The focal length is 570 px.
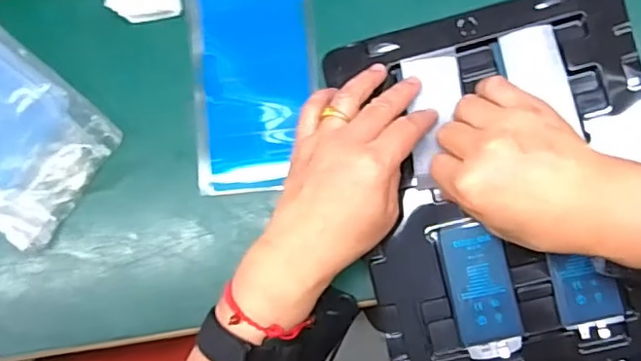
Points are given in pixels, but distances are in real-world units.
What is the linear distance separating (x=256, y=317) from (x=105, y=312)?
180 mm

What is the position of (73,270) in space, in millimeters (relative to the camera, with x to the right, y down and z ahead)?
(-191, 73, 487)

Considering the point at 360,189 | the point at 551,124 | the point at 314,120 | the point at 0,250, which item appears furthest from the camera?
the point at 0,250

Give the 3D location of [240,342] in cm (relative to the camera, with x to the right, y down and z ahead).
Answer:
(-4.5, 9.7, 35.0)

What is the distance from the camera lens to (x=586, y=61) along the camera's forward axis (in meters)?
0.382

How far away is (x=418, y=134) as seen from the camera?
0.369 m

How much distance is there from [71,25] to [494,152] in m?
0.372

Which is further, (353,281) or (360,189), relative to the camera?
(353,281)

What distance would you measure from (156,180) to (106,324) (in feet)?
0.394

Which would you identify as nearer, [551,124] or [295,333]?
[551,124]

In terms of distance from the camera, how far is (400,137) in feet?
1.184

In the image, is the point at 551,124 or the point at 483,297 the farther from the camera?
the point at 483,297

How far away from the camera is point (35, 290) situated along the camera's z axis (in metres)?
0.495

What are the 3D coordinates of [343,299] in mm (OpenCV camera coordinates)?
(19, 87, 416)

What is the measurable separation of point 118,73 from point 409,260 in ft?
0.904

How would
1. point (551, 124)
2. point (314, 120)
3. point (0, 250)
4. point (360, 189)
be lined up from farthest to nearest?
point (0, 250) → point (314, 120) → point (360, 189) → point (551, 124)

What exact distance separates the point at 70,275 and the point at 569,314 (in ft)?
1.262

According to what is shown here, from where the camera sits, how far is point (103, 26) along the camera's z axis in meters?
0.499

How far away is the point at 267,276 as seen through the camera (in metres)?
0.356

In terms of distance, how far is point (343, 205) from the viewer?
13.68 inches

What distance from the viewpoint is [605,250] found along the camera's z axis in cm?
29.4

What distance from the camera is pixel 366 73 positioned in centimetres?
40.1
